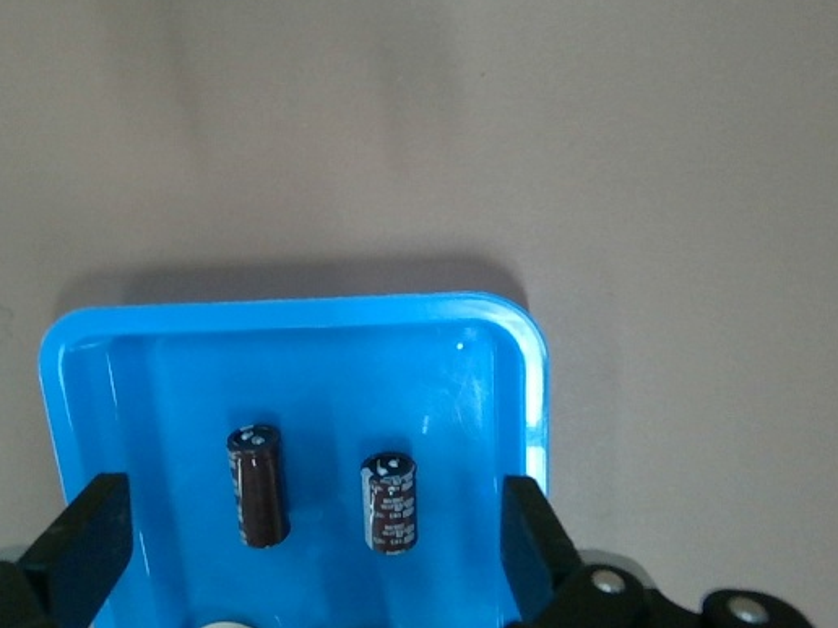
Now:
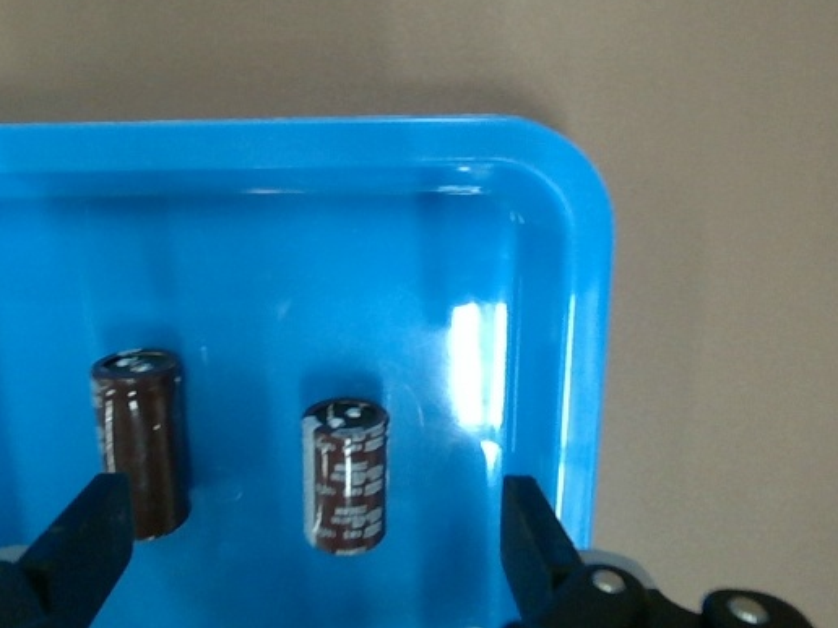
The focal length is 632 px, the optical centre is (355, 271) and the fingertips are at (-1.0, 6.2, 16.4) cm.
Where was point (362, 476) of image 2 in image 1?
[401, 505]
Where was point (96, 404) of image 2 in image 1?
[232, 466]
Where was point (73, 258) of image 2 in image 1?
[210, 373]
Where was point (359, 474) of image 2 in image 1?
[398, 504]
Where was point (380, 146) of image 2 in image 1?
[402, 315]
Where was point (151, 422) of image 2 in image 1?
[265, 475]
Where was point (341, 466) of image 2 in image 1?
[387, 500]
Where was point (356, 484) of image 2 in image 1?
[397, 510]
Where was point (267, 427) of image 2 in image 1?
[338, 474]
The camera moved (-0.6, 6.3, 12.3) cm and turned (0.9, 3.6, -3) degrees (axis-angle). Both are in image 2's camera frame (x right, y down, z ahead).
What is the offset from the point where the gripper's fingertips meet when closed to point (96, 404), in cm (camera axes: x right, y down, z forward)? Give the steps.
In image 1: (232, 466)
Lens distortion: small
Corrected for the turn = (232, 466) rotated by (-0.9, -3.6, 3) degrees = (179, 472)
Parallax in x = 179 - 96 = 83 px
Pixels from centre = 179 - 355 = -176 px
Depth = (focal length × move right - pixels from centre × move ahead) / parallax = (632 × (-0.6) - (-176) × 12.3) / 83 = (-379.2 - (-2164.8)) / 83 = 1785.6 / 83 = 21.5 cm
Right of the camera ≈ -8.9 cm
Down from the camera ≈ 4.6 cm
From the fingertips = (right, down, depth) - fingertips = (-8.9, 4.6, 21.5) - (-1.0, 6.2, 16.4) = (-7.9, -1.6, 5.1) cm
Between the fingers? no
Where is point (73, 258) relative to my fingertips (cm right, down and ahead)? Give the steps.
In image 1: (210, 373)
Lens distortion: small
Corrected for the turn = (210, 373) rotated by (-0.9, -3.6, 3) degrees = (162, 376)
Parallax in y = 376 - 258 = 118 px
Pixels from centre = 376 - 271 = 105 px
Depth = (focal length × move down - pixels from centre × move ahead) / parallax = (632 × 6.3 - 105 × 12.3) / 118 = (3981.6 - 1291.5) / 118 = 2690.1 / 118 = 22.8 cm
Right of the camera = (x - centre x) × depth / focal length = (73 - 355) × 22.8 / 632 = -10.2 cm
Down from the camera = (y - centre y) × depth / focal length = (258 - 271) × 22.8 / 632 = -0.5 cm
From the fingertips = (right, down, depth) - fingertips = (-10.2, -0.5, 22.8) - (-1.0, 6.2, 16.4) = (-9.2, -6.7, 6.4) cm
Between the fingers? no
